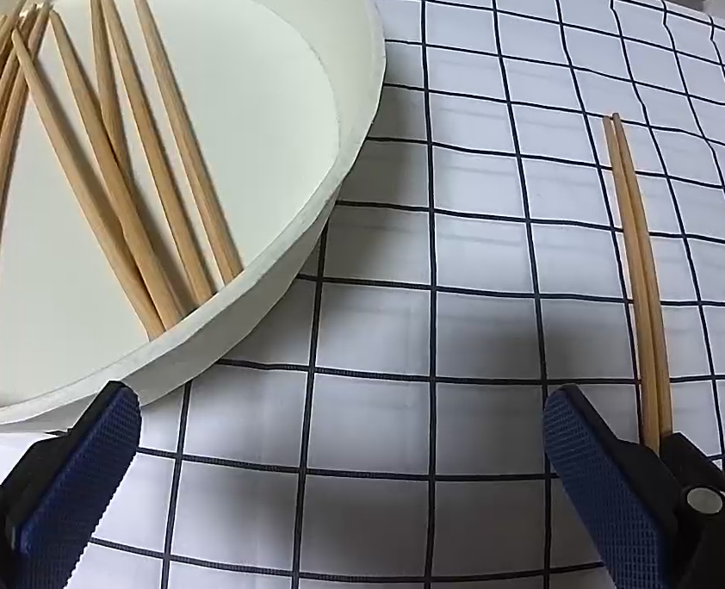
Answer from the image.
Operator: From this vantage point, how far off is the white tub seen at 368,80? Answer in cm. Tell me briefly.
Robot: Looks like 16.1 centimetres.
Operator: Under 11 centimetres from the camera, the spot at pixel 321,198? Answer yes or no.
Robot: No
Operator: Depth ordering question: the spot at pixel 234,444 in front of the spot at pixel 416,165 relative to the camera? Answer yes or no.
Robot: Yes
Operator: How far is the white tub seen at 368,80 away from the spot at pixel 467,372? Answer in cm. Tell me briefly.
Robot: About 11.7 centimetres.
